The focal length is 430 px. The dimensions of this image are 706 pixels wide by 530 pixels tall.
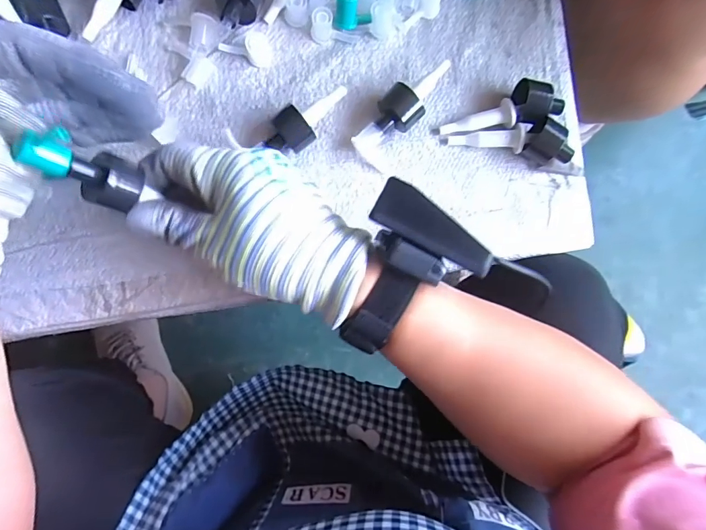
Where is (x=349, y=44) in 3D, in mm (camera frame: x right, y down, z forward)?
(-3, -168, 324)

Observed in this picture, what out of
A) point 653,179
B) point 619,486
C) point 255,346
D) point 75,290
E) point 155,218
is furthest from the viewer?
point 653,179

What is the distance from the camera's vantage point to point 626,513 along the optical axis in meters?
0.200

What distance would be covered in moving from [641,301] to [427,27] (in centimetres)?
73.0

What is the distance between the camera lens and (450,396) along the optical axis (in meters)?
0.251

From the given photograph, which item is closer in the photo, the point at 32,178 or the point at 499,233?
the point at 32,178

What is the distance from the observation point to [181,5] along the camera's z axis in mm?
312

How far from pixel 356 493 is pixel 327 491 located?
0.029 metres

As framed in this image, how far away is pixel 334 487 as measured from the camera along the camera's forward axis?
0.354 meters

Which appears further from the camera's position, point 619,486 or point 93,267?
point 93,267

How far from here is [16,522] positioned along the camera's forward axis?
24.6 cm

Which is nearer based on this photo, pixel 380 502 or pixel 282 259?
pixel 282 259

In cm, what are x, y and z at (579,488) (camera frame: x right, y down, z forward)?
(12.3, 12.1, 23.1)

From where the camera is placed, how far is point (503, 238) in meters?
0.337

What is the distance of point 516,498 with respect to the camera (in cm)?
33.3

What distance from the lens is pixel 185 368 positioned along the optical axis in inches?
28.07

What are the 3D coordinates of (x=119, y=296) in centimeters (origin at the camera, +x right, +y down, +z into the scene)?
(-17.0, 2.3, 30.9)

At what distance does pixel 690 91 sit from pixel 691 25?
4.43 inches

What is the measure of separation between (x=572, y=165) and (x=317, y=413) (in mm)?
310

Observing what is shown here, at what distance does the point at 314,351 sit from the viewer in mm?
734

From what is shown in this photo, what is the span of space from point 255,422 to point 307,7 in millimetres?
347

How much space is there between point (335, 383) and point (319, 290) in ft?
0.644

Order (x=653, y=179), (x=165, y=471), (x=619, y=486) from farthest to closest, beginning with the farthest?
(x=653, y=179) → (x=165, y=471) → (x=619, y=486)
